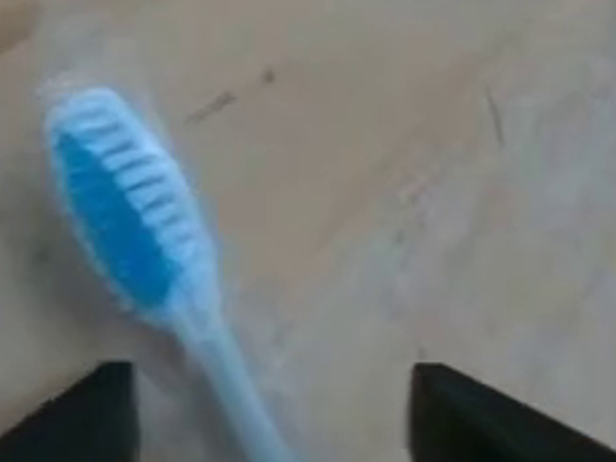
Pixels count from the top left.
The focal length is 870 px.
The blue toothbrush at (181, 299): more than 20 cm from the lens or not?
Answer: nope
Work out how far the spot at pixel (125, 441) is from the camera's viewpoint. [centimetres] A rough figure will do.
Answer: 9 cm
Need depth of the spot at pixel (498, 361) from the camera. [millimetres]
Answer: 137 mm
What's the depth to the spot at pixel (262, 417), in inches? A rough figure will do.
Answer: 4 in
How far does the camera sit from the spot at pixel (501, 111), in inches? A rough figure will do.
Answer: 6 in
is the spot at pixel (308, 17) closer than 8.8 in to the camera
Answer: yep
